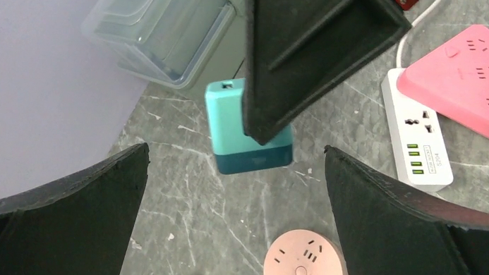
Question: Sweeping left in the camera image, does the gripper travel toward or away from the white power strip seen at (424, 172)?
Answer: away from

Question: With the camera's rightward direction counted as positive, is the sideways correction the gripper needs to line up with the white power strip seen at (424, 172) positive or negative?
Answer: positive

